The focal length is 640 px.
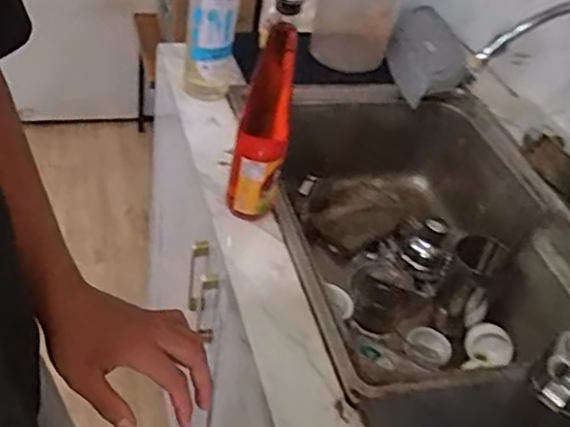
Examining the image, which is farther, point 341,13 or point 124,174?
point 124,174

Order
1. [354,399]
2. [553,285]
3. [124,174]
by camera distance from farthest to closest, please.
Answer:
[124,174] → [553,285] → [354,399]

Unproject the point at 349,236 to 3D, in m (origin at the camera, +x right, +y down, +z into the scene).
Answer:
(0.103, 0.037, 1.065)

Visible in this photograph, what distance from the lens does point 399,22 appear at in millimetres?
1202

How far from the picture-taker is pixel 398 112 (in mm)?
1106

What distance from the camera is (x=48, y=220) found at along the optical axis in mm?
533

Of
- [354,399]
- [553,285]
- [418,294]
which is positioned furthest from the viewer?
[418,294]

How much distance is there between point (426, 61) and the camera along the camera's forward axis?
45.24 inches

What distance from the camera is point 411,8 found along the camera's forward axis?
1209 millimetres

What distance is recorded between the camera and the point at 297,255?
776 millimetres

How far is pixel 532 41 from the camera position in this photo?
103.6 centimetres

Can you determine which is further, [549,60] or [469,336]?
[549,60]

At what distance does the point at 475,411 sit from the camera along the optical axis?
63.9cm

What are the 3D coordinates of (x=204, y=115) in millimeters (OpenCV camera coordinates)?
(-123, -148, 967)

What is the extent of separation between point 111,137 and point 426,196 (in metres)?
1.450

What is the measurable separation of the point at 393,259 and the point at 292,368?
1.412 ft

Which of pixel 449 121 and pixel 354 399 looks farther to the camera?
pixel 449 121

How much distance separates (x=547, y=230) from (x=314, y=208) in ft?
1.175

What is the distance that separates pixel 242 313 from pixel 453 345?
0.367 meters

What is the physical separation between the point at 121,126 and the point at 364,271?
153.0 centimetres

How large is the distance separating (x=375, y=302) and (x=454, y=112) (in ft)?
1.184

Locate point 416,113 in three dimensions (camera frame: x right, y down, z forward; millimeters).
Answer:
(221, -171, 1115)

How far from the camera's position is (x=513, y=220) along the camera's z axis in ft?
3.282
